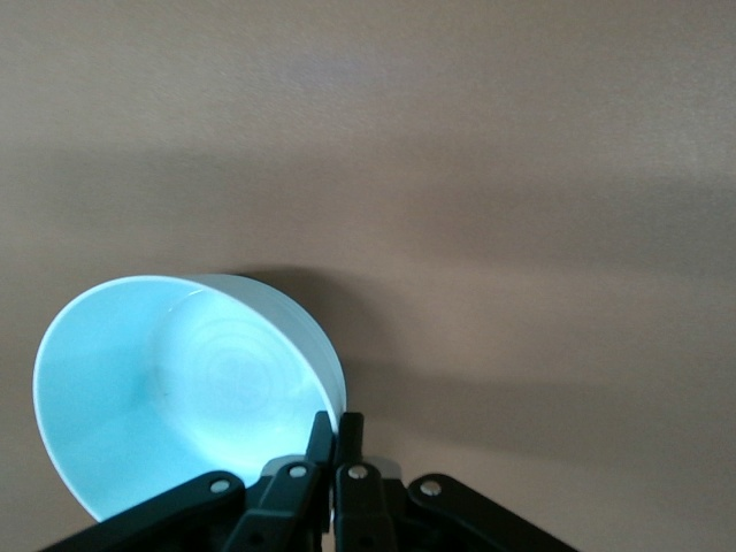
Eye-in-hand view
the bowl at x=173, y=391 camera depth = 7.8 inches
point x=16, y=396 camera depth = 8.7 inches
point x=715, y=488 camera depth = 6.9 inches
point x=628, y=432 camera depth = 6.9 inches
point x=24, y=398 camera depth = 8.7 inches
